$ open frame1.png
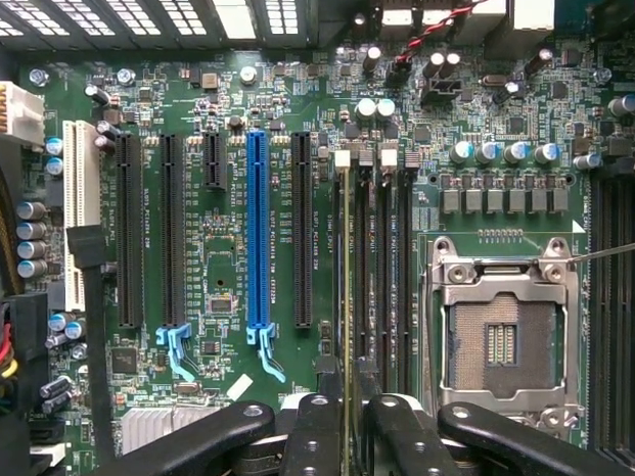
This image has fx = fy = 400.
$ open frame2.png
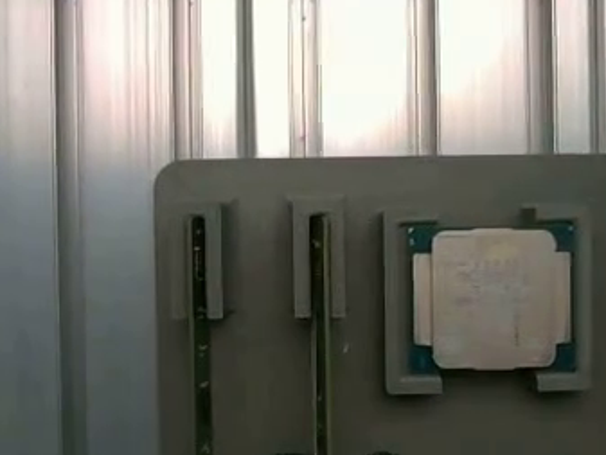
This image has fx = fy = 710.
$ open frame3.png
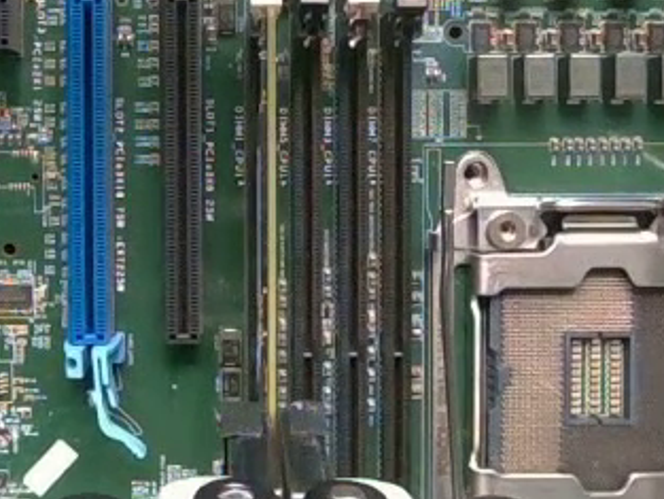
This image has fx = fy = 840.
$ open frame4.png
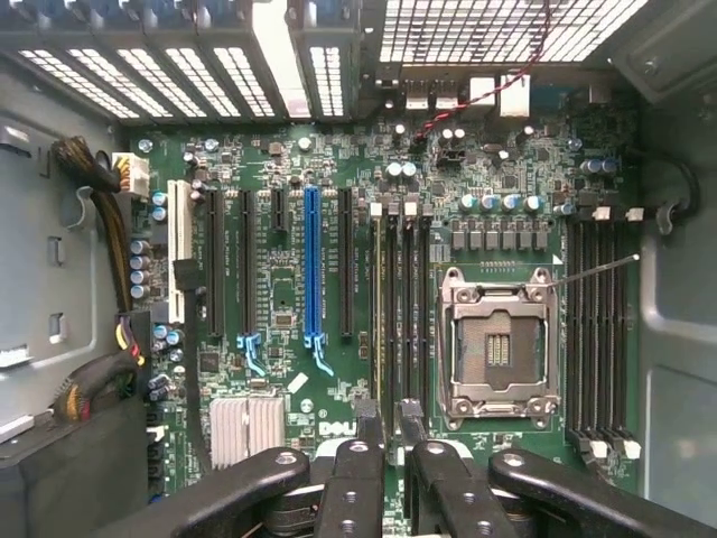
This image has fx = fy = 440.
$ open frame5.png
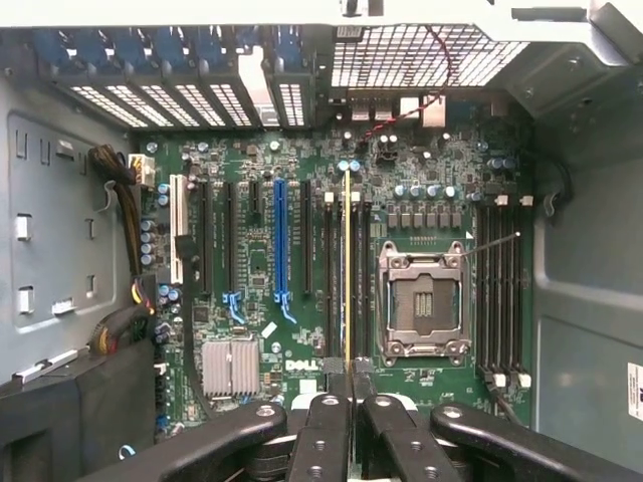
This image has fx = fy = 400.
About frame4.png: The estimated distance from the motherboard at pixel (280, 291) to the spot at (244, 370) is 5.5 cm.
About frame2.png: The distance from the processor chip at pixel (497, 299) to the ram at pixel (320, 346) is 5.6 cm.
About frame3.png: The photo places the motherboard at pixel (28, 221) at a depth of 18.4 cm.
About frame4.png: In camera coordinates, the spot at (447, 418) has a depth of 27.8 cm.
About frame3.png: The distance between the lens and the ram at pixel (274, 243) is 18.4 cm.
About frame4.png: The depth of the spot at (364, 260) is 27.8 cm.
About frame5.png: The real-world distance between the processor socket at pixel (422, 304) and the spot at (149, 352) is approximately 21.6 cm.
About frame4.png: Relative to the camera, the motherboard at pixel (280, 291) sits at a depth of 27.8 cm.
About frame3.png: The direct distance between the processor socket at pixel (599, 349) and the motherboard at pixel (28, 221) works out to 13.4 cm.
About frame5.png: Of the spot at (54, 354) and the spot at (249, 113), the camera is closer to the spot at (54, 354).
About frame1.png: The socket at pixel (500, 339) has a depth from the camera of 19.2 cm.
